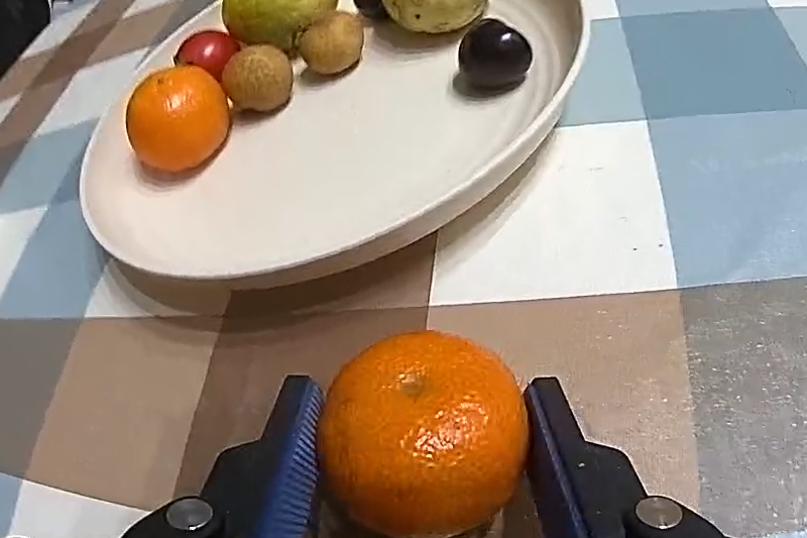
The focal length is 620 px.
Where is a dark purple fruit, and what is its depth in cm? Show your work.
Location: (494, 56)
Edges: (461, 41), (526, 74)
Size in pixels = sqrt((526 - 461)**2 + (74 - 41)**2) = 73 px
Actual size ~ 2.4 cm
Depth = focal length * actual size / size in pixels = 620 * 2.4 / 73 = 20.4 cm
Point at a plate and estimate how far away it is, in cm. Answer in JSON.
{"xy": [382, 151], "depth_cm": 20.6}
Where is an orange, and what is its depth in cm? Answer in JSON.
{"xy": [422, 424], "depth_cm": 10.2}
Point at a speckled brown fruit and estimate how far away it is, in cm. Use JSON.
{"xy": [259, 78], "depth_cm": 22.3}
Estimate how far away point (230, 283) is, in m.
0.16
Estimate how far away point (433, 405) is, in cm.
10.4
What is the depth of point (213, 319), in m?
0.18
